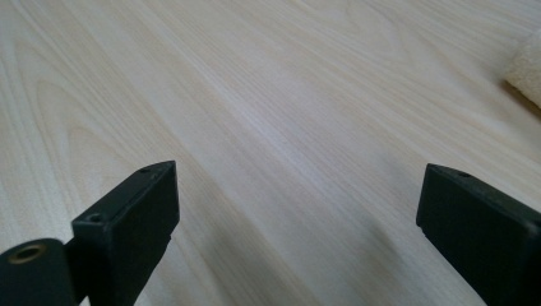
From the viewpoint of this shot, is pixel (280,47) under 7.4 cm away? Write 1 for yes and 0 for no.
0
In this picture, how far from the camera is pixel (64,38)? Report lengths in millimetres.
about 172 mm
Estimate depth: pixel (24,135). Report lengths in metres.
about 0.138 m
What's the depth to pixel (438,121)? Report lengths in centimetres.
about 14.0 cm
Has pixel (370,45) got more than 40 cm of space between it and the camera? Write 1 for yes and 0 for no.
0
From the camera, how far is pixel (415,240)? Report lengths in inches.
about 4.4 in
